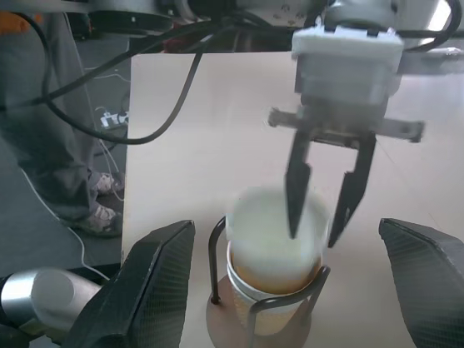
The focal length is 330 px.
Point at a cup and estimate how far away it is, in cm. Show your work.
Location: (274, 262)
Endpoints: (264, 291), (284, 192)
Apparent size = sqrt((284 - 264)^2 + (291 - 192)^2) = 101 px
Physical size ≈ 6.6 cm
Depth = focal length * physical size / apparent size = 330 * 6.6 / 101 = 21.6 cm
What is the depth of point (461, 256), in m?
0.071
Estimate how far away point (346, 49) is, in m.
0.139
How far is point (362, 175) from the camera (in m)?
0.218
